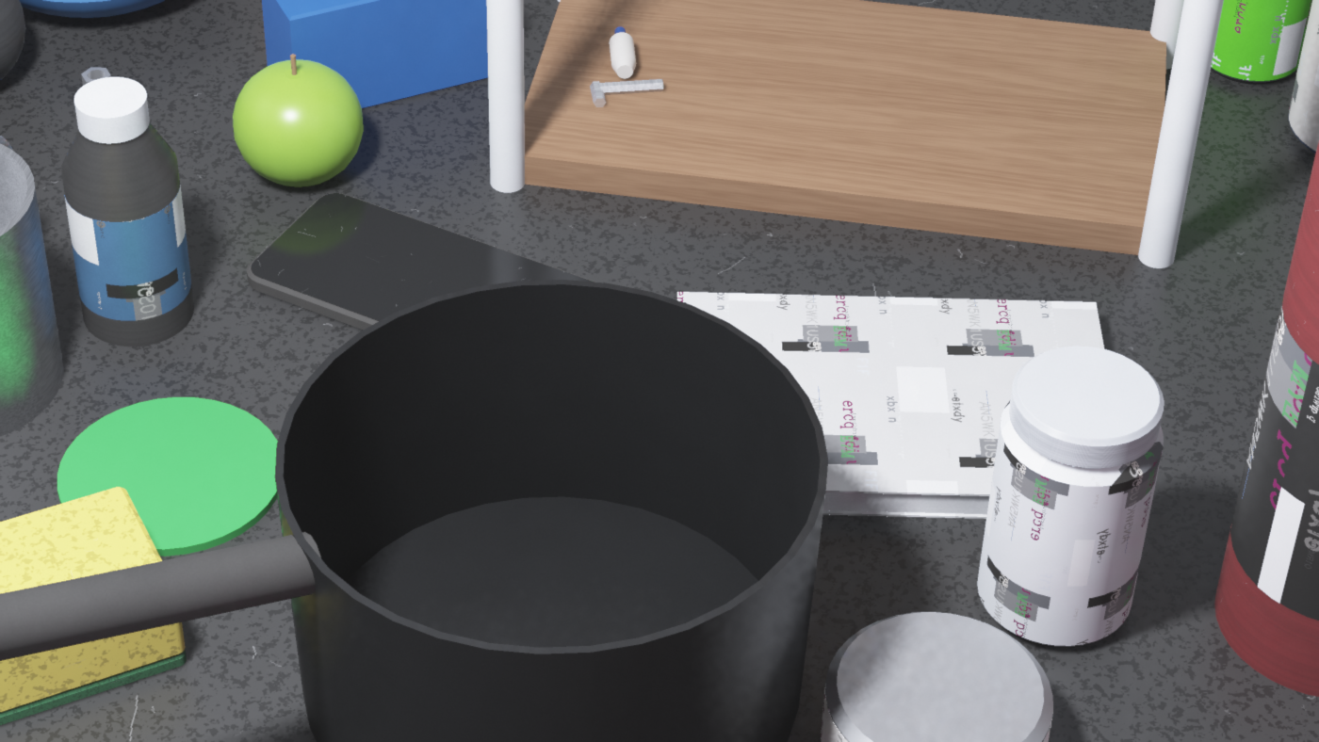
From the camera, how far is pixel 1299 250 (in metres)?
0.956

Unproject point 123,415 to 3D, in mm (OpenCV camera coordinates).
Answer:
(-229, 19, 1146)

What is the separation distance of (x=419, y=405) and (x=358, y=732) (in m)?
0.151

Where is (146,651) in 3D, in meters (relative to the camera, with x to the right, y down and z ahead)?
(-0.197, 0.107, 1.028)

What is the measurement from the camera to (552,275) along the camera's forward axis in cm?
121.9

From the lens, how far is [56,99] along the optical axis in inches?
52.30

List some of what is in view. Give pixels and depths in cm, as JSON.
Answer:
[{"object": "hex key", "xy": [623, 88], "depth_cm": 131.2}]

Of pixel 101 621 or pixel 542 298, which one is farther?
pixel 542 298

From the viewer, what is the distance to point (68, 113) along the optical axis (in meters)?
1.320

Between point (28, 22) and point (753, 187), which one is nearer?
point (753, 187)

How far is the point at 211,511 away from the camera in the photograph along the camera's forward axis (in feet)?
3.617

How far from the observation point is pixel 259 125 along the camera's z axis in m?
1.243

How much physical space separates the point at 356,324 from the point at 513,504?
13.7 cm

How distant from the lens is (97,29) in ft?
4.515

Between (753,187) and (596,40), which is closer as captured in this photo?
(753,187)

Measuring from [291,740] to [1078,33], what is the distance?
23.13 inches

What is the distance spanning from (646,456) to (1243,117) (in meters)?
0.422

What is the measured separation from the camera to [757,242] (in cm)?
125.5
